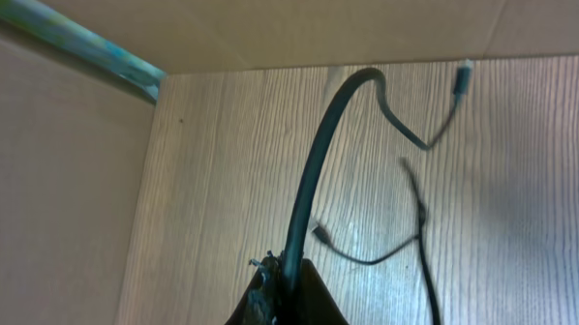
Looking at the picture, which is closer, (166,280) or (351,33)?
(351,33)

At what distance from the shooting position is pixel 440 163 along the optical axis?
446 millimetres

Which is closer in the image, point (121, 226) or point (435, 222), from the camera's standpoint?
point (435, 222)

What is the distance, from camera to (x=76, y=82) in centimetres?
52.9

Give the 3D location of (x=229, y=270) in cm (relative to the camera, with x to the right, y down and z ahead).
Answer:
(-10.2, 18.6, 54.4)

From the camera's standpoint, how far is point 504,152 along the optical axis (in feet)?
1.371

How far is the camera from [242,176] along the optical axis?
1.856ft

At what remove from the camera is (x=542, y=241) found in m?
0.387

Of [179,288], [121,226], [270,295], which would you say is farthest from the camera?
[121,226]

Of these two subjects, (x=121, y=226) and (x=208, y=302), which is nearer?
(x=208, y=302)

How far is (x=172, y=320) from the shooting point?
570 mm

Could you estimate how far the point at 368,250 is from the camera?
0.464 m

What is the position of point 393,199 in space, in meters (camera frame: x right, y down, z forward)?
(0.154, 0.055, 0.462)

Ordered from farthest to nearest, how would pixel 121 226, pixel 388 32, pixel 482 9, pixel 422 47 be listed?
pixel 121 226
pixel 422 47
pixel 388 32
pixel 482 9

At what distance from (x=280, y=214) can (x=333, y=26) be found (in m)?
0.299

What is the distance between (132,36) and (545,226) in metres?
0.669

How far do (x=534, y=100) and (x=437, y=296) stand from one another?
29.7cm

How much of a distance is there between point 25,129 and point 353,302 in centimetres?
54.7

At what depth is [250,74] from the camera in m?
0.599

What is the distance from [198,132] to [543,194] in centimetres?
56.2

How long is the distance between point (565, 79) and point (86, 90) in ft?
2.403

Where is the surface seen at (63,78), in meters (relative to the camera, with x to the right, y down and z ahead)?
(-0.367, -0.136, 0.509)

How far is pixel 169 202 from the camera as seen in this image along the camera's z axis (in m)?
0.618
